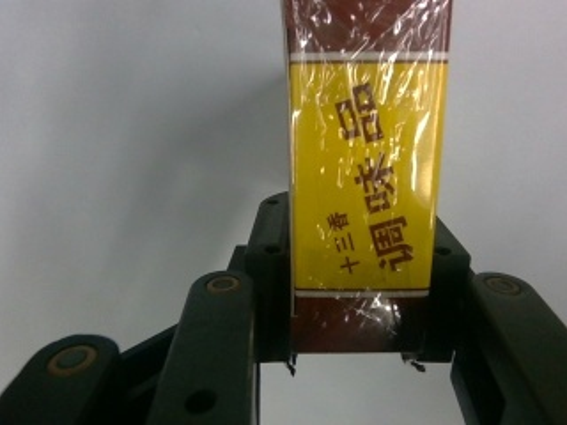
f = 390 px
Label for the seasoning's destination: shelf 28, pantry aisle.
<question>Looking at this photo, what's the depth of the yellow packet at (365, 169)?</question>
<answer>about 6.8 centimetres</answer>
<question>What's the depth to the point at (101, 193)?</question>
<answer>about 19.1 centimetres</answer>
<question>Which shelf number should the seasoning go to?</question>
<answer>Shelf 28</answer>
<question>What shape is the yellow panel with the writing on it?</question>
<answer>A rectangle</answer>
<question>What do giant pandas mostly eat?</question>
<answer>Bamboo</answer>
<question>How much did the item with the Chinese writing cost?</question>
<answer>I can't tell from the photo</answer>
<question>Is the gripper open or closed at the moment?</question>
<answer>It looks closed around the item between its fingers.</answer>
